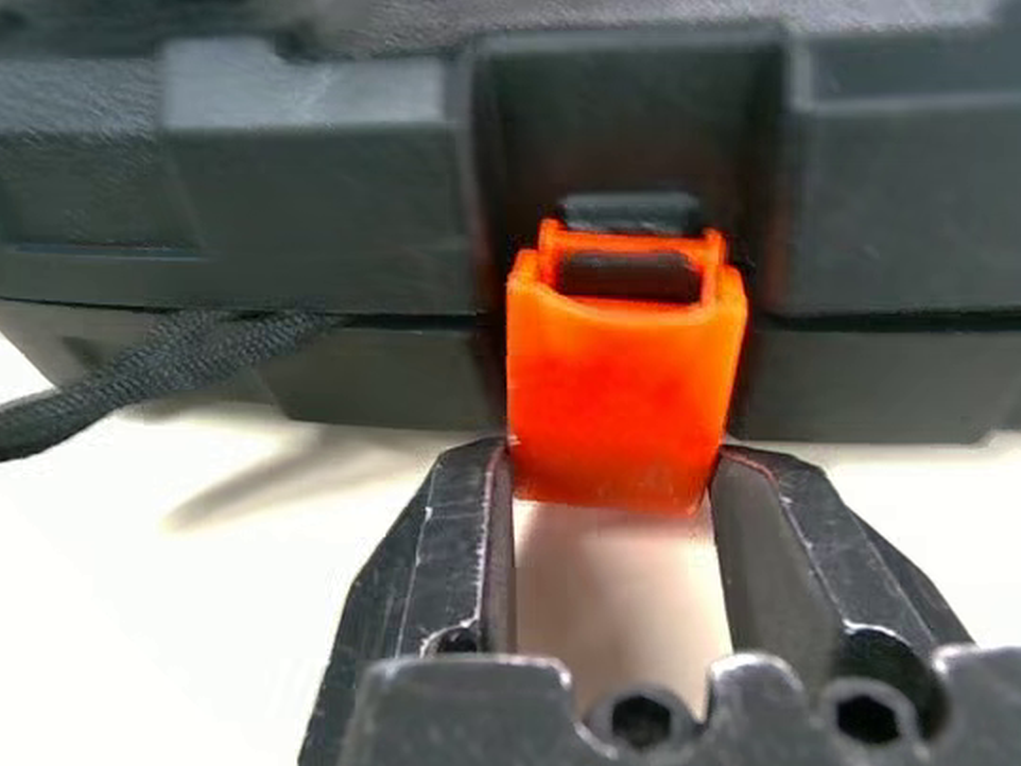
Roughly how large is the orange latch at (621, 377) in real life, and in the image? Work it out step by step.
Physical size: about 3.6 cm
Edges: (612, 505), (631, 237)
Size in pixels = sqrt((631 - 612)^2 + (505 - 237)^2) = 269 px
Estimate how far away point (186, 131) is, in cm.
8.5
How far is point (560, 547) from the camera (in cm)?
11.8
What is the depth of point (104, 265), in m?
0.099
